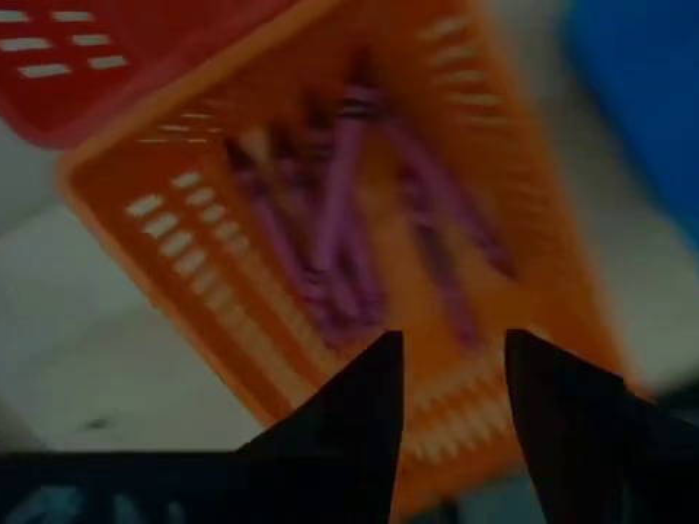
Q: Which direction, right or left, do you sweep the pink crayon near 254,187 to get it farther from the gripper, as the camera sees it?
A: Left
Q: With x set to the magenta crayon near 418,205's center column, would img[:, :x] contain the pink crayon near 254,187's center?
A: Yes
